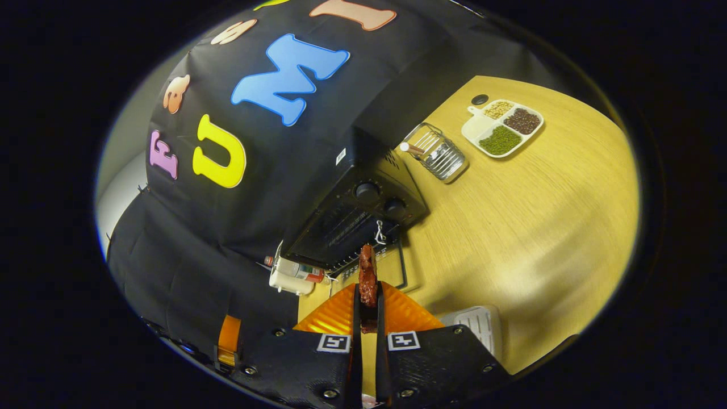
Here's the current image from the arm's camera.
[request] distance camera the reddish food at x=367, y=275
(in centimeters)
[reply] Looks like 11.6cm.
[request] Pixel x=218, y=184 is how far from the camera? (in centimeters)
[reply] Approximately 62.0cm.
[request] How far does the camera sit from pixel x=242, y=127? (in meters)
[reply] 0.477m, roughly.
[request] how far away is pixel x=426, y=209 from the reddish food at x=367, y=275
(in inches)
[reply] 10.6in
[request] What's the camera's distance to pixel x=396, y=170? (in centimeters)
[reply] Depth: 34.3cm.
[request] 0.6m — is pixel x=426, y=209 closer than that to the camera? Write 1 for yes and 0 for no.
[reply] 1
